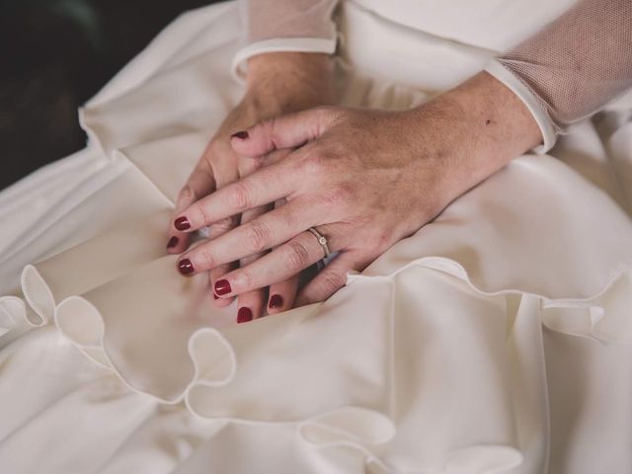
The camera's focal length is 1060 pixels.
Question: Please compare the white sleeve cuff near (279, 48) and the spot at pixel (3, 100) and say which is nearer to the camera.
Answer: the white sleeve cuff near (279, 48)

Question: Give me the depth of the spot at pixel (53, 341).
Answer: 54.9 centimeters

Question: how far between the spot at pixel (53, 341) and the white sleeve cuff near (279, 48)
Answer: 24.0 centimeters

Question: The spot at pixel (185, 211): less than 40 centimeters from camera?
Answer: no

